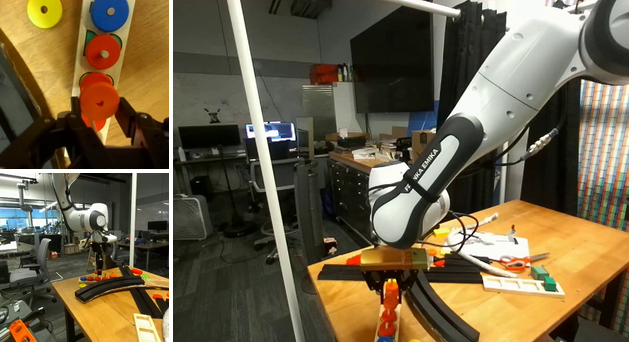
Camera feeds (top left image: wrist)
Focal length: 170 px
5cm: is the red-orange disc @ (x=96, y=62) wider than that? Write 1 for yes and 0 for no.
0
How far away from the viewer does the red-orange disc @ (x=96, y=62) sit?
18.5cm or so.
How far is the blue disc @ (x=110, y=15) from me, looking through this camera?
Somewhere near 16.7cm.
